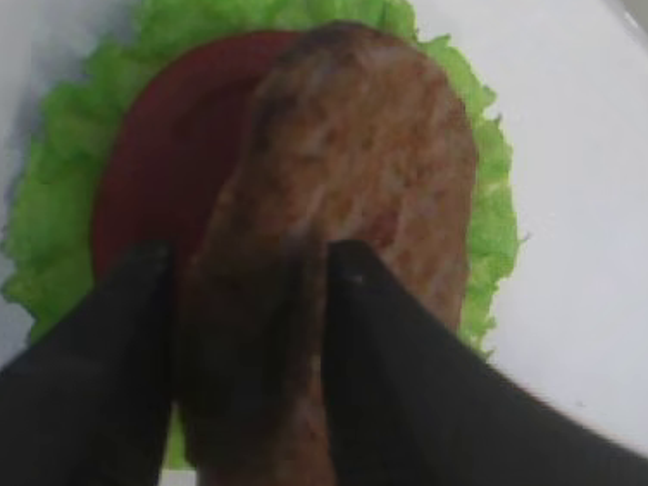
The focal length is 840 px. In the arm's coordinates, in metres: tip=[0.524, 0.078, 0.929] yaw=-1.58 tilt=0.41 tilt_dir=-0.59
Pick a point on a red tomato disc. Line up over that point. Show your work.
Red tomato disc: at (168, 166)
Spot straight below the gripper: (255, 363)
Offset right in the image ≈ -0.005 m
Offset up in the image ≈ 0.024 m
Image right, in the arm's axes = (cos(yaw), sin(yaw)) = (cos(-1.58), sin(-1.58)) = (-0.009, -1.000)
Image up, in the arm's axes = (-sin(yaw), cos(yaw)) = (1.000, -0.009)
Move = offset right · image right + offset up · image up = -0.005 · (-0.009, -1.000) + 0.024 · (1.000, -0.009) = (0.024, 0.005) m
Target = tip + move = (0.524, 0.078) + (0.024, 0.005) = (0.548, 0.083) m
Length of the move = √(0.024² + 0.005²) = 0.025 m
Lined up before moving (within 0.02 m)? 0.025 ≥ 0.02, so no
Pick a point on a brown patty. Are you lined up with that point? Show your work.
Brown patty: at (355, 176)
Spot straight below the gripper: (255, 363)
Offset right in the image ≈ 0.016 m
Offset up in the image ≈ 0.026 m
Image right, in the arm's axes = (cos(yaw), sin(yaw)) = (cos(-1.58), sin(-1.58)) = (-0.009, -1.000)
Image up, in the arm's axes = (-sin(yaw), cos(yaw)) = (1.000, -0.009)
Move = offset right · image right + offset up · image up = 0.016 · (-0.009, -1.000) + 0.026 · (1.000, -0.009) = (0.026, -0.016) m
Target = tip + move = (0.524, 0.078) + (0.026, -0.016) = (0.550, 0.062) m
Length of the move = √(0.026² + (-0.016)²) = 0.031 m
Lined up (within 0.02 m)? 0.031 ≥ 0.02, so no
